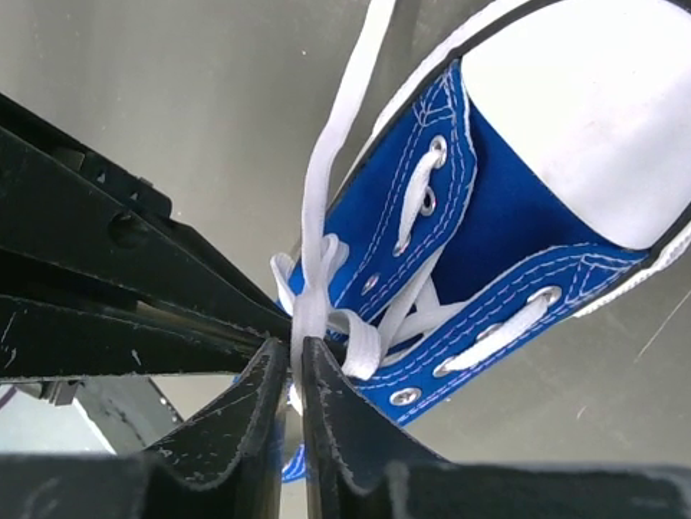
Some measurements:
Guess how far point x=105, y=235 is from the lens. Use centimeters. 13
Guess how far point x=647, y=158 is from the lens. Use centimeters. 13
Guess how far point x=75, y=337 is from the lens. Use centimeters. 13
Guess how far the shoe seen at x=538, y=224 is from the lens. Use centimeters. 15
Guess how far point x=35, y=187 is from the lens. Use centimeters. 11
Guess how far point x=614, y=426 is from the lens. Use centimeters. 20
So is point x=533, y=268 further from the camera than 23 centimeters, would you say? no
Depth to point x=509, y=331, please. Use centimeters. 16
